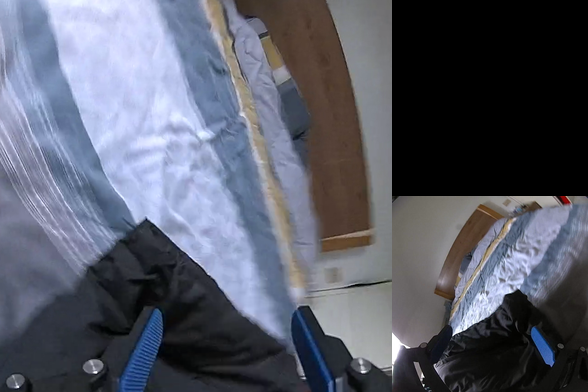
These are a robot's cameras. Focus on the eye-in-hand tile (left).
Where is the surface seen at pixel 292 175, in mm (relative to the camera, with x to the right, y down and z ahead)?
(443, -100, 1247)

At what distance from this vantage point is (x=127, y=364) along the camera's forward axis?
7.2cm

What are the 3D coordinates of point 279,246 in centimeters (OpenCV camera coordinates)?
(32.1, 19.1, 103.3)

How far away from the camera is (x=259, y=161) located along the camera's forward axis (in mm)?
984

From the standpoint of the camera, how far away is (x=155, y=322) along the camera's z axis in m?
0.103

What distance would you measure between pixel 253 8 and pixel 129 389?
1547 mm

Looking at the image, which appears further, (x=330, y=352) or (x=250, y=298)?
(x=250, y=298)

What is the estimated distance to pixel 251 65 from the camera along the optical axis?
1.046m

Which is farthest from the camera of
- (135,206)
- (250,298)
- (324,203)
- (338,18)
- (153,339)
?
(324,203)

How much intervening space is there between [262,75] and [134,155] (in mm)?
944

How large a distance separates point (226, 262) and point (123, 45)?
0.432 metres

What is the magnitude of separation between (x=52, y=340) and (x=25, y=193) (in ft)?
0.388

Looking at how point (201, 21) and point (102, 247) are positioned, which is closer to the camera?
point (102, 247)

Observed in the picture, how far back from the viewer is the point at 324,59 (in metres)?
1.218

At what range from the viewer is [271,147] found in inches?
46.24

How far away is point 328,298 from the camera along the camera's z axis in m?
1.939

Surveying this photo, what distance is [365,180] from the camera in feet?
4.777

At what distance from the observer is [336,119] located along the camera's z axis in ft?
4.437

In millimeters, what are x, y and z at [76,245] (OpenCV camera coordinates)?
(-112, 42, 240)

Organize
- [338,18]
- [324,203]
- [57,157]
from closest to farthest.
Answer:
1. [57,157]
2. [338,18]
3. [324,203]

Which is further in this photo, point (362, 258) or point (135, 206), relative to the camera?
point (362, 258)

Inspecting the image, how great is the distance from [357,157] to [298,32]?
776 mm

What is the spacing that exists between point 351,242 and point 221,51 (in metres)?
1.497
